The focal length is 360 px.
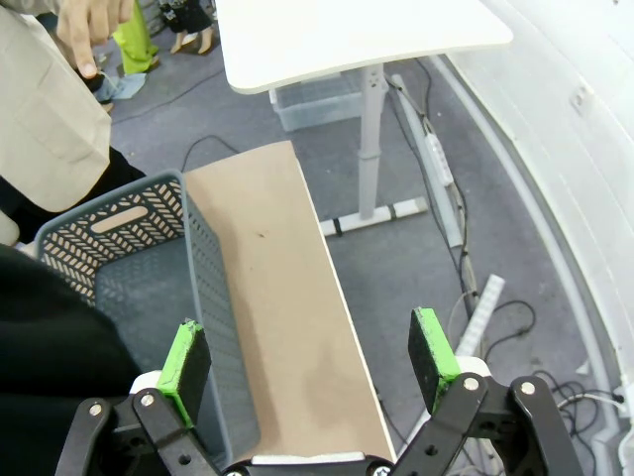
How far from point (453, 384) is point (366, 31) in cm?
69.8

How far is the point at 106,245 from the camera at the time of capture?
42.5cm

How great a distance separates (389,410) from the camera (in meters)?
1.16

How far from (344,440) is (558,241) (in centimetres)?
136.8

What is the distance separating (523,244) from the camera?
132.8cm

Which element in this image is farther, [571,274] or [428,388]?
[571,274]

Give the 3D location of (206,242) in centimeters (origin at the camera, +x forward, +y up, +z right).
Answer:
(37.8, 0.3, -11.9)

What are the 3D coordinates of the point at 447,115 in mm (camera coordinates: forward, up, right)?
(1625, 639, 643)

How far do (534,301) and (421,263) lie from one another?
1.620 feet

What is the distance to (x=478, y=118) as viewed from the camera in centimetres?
158.0

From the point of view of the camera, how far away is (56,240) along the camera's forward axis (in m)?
0.37

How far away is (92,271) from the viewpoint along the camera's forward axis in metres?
0.45

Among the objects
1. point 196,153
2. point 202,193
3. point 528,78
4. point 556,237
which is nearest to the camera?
point 202,193

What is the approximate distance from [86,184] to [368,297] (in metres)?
1.01

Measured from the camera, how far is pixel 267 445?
35.3 cm

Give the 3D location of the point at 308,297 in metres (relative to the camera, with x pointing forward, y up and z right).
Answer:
(0.415, -0.060, -0.010)

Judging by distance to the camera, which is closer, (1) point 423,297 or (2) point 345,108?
(1) point 423,297

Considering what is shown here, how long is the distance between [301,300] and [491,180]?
135.6 cm

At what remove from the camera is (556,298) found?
1.22m

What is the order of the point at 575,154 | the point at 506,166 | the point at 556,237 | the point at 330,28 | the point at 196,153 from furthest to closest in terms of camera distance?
the point at 196,153
the point at 506,166
the point at 556,237
the point at 575,154
the point at 330,28

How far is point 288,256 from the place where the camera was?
437 mm

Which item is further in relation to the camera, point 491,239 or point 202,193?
point 491,239

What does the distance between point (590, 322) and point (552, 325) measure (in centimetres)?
18.2
